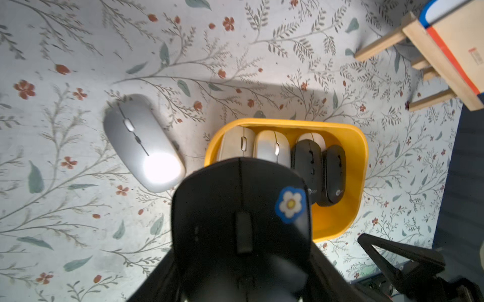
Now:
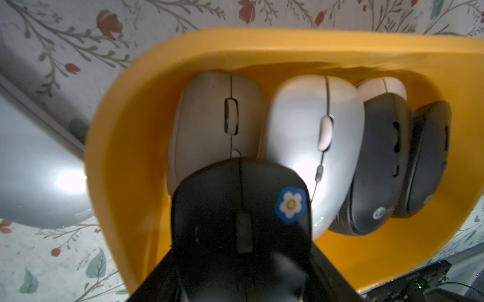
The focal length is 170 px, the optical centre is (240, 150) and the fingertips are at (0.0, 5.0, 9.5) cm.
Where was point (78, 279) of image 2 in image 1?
[144, 234]
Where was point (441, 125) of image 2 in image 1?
[335, 154]
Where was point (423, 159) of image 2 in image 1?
[328, 169]
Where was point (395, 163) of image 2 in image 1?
[312, 168]
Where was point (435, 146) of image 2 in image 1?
[333, 164]
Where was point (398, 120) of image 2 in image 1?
[311, 150]
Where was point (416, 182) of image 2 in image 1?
[327, 181]
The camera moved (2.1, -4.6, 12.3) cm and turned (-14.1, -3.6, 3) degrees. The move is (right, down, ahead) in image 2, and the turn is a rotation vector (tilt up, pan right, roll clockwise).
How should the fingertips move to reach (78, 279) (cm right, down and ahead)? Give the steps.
In image 1: (144, 234)
Lens distortion: small
Corrected for the turn = (144, 234) rotated by (14.1, 3.6, -3) degrees = (168, 189)
Parallax in x = 168 - 78 = 90 px
Pixels from centre = 168 - 240 = -72 px
Depth = (focal length · move right - pixels from centre · move ahead) / parallax = (170 · 2.1 - (-72) · 12.3) / 90 = (357 - (-885.6)) / 90 = 1242.6 / 90 = 13.8 cm
Right of the camera ≈ -13.3 cm
Down from the camera ≈ 9.9 cm
Offset = (right, down, depth) - fingertips = (-13.3, 9.9, 13.8) - (0.0, 5.0, 9.5) = (-13.3, 4.9, 4.3) cm
Between the fingers? no
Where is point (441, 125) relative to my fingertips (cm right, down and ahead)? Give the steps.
In image 1: (335, 154)
Lens distortion: small
Corrected for the turn = (335, 154) rotated by (14.1, 3.6, -3) degrees = (352, 105)
Parallax in x = 352 - 441 = -89 px
Pixels from centre = 352 - 240 = 112 px
Depth = (focal length · move right - pixels from centre · move ahead) / parallax = (170 · 2.1 - 112 · 12.3) / (-89) = (357 - 1377.6) / (-89) = -1020.6 / (-89) = 11.5 cm
Right of the camera = (x - centre x) · depth / focal length = (441 - 240) · 11.5 / 170 = 13.6 cm
Down from the camera = (y - centre y) · depth / focal length = (125 - 150) · 11.5 / 170 = -1.7 cm
Offset = (right, down, depth) - fingertips = (13.6, -1.7, 11.5) - (0.0, 5.0, 9.5) = (13.6, -6.7, 2.0) cm
Between the fingers? no
